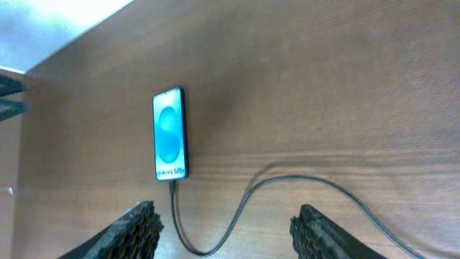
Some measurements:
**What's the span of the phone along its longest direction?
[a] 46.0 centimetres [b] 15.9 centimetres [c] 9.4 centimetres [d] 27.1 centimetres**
b

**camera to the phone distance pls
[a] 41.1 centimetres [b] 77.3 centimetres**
a

